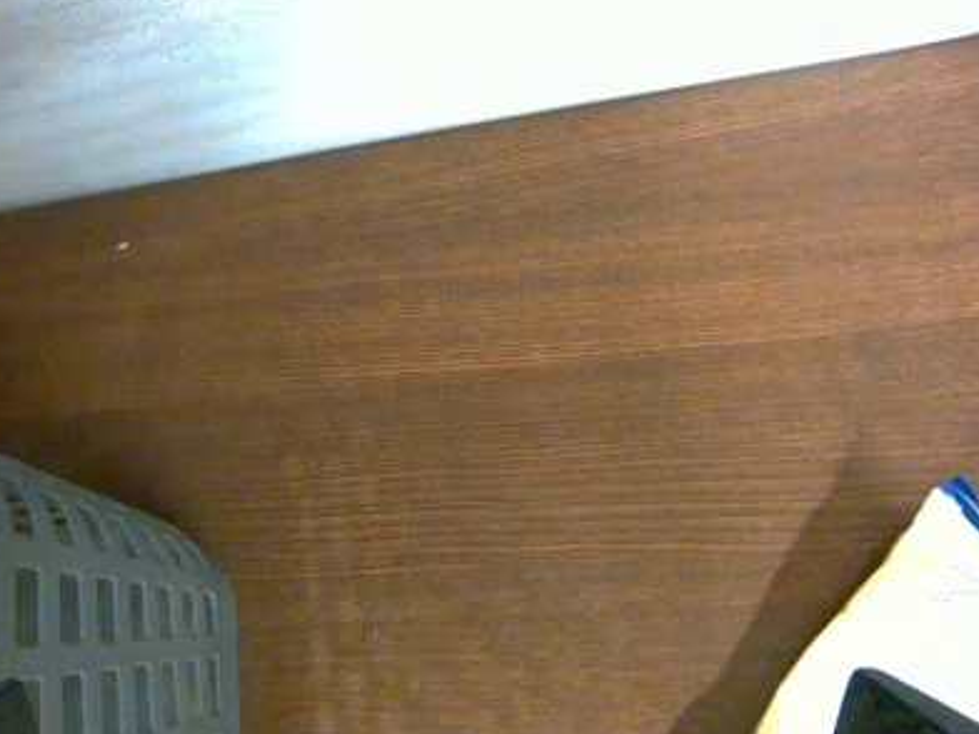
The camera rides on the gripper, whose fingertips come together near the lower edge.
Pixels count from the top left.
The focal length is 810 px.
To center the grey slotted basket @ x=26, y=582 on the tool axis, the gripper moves 15.0 centimetres to the left and 10.4 centimetres down.
